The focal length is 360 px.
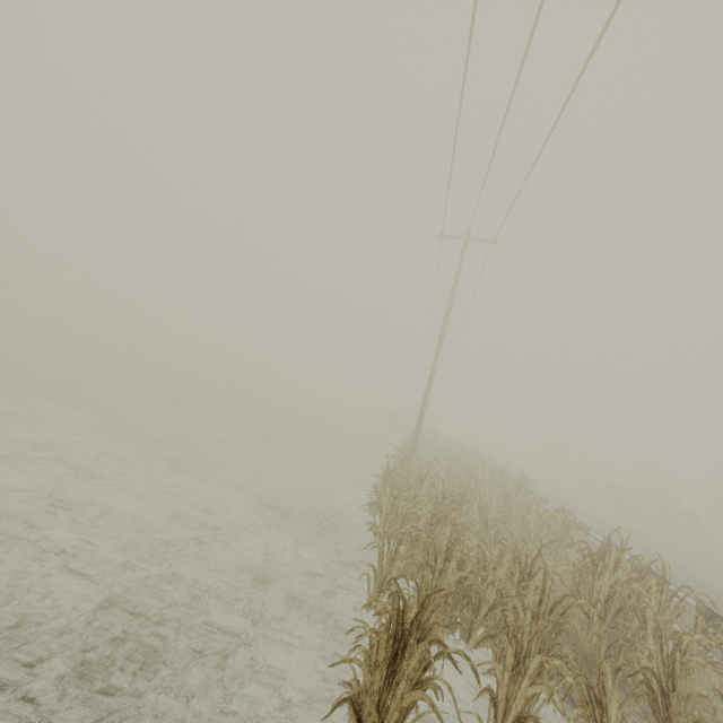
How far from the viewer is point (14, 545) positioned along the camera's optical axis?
183 inches

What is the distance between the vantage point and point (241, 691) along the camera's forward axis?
12.1 feet

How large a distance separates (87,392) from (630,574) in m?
16.4

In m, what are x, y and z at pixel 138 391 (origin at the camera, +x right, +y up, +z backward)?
(-10.27, -1.38, -16.64)

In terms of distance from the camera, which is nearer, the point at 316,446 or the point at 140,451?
the point at 140,451

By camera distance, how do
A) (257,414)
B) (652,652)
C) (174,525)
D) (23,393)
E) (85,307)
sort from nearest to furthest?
(652,652)
(174,525)
(23,393)
(257,414)
(85,307)

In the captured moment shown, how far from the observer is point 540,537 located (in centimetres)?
954

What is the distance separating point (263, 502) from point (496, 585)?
5625 mm

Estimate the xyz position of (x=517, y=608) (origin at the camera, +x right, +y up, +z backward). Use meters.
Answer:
(1.91, -3.02, -4.42)

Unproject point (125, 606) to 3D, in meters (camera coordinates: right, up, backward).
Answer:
(-2.78, -2.89, -4.27)

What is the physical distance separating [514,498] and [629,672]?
23.9 ft

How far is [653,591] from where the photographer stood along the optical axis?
553cm

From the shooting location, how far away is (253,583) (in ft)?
18.0

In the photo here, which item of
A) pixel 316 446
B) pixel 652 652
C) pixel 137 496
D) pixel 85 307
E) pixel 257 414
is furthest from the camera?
pixel 85 307

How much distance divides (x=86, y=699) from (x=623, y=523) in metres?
32.7

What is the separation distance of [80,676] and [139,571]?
1691 millimetres

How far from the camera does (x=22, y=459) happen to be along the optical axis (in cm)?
689

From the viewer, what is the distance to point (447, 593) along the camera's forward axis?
501 centimetres

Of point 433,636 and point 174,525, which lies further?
point 174,525

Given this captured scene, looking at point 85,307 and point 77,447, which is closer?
point 77,447

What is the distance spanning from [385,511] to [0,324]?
26.7 metres

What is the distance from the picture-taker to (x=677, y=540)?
25281 mm

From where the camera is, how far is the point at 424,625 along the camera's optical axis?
3293 millimetres
